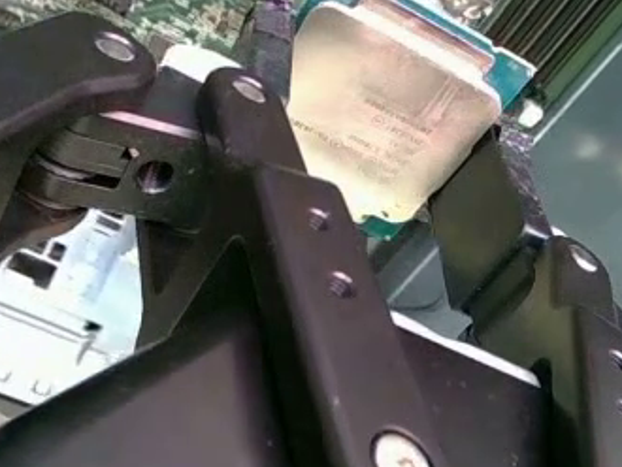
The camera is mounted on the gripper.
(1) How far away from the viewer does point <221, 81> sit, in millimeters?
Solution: 106
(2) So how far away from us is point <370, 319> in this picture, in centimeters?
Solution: 7.6
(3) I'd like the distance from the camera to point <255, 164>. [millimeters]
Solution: 92
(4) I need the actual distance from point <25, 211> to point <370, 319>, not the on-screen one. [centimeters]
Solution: 5.0
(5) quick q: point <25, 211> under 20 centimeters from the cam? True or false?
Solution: True
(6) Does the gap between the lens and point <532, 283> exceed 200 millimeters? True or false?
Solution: False
